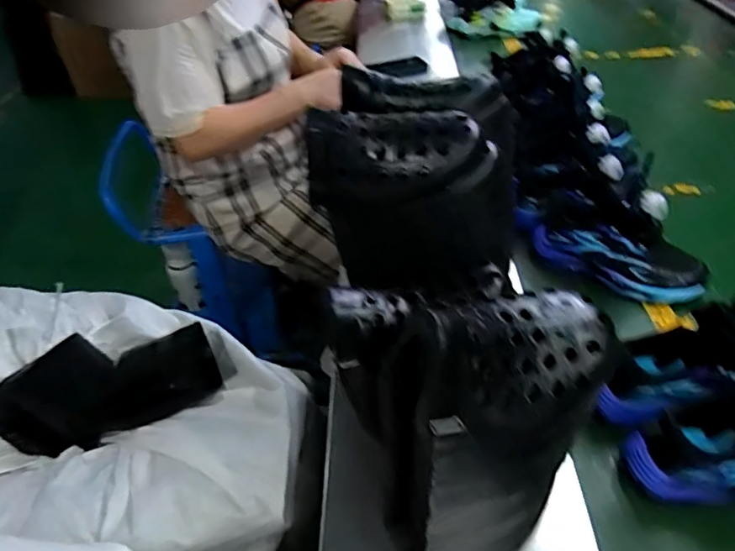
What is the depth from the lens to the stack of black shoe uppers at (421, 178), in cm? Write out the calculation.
Edge pixels: (371, 69), (371, 288)
Physical span across the view ≈ 21.2 cm
Span in the image = 288 − 69 = 219 px
Focal length ≈ 530 px
Depth = focal length × physical span ÷ span in the image = 530 × 21.2 ÷ 219 = 51.3 cm
